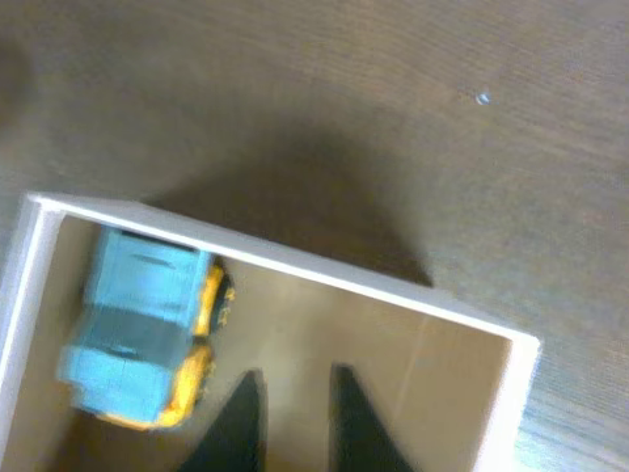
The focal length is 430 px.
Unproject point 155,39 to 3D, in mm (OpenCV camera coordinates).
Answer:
(-94, -116, 244)

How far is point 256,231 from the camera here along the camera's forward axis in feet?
0.825

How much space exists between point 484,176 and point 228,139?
15.5cm

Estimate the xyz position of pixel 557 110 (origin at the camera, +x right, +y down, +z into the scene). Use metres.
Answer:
(0.146, -0.076, 0.265)

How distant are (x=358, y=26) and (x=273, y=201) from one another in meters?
0.116

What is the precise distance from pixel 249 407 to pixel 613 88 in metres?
0.299

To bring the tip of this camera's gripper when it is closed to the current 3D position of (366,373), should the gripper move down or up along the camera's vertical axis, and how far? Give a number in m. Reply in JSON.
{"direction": "down", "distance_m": 0.048}

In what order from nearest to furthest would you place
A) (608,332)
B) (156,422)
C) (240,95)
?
(156,422)
(240,95)
(608,332)

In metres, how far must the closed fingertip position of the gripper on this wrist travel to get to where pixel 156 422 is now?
0.117

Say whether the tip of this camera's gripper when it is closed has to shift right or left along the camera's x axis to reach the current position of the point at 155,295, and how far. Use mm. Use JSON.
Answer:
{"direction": "left", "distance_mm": 64}

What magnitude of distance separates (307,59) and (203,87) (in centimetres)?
6.4

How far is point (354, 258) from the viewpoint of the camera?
25.7 cm

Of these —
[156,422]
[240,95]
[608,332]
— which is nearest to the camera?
[156,422]

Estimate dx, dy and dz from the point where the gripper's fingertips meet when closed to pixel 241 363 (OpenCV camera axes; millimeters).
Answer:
(-37, 42, 157)

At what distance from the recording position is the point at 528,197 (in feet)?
0.868

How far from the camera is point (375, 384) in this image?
0.850ft

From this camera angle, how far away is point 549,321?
0.879 feet

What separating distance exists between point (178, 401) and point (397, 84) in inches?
8.35

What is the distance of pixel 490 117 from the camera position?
26.2 centimetres

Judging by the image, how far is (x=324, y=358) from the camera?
0.256 meters

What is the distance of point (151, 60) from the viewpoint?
0.244 m

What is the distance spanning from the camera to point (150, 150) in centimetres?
24.5

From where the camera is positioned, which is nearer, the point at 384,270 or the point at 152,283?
the point at 152,283

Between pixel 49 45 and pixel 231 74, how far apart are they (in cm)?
10.9

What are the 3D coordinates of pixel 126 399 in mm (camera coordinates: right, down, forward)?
(-79, 69, 173)

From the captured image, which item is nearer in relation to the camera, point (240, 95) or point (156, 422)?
point (156, 422)

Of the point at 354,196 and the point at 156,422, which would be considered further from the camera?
the point at 354,196
